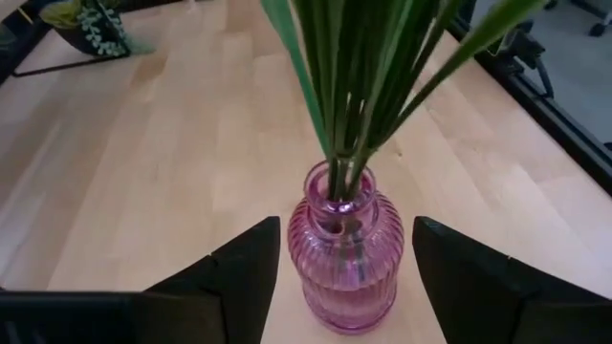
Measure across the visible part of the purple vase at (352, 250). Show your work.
True span ~ 5.4 cm
Edge pixels: (288, 239), (400, 258)
Apparent span = sqrt((400 - 288)**2 + (258 - 239)**2) = 114 px
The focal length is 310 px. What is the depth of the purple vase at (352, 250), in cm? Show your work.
Distance = focal length * true span / apparent span = 310 * 5.4 / 114 = 14.7 cm
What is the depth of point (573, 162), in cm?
27.4
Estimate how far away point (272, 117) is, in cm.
36.8
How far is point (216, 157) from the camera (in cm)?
33.7
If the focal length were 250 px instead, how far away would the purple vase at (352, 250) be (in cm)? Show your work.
Distance = focal length * true span / apparent span = 250 * 5.4 / 114 = 11.8 cm
